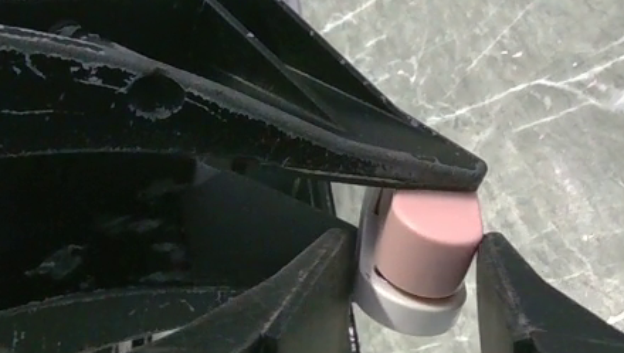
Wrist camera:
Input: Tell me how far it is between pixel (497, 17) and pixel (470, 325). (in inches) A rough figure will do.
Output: 9 in
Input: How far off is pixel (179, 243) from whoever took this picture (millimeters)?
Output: 155 mm
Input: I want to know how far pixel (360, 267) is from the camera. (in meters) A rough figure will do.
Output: 0.15 m
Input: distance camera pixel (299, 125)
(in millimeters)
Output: 128 mm
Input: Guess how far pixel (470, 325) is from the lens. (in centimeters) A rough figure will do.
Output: 39 cm
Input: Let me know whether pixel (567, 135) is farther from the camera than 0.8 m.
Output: No
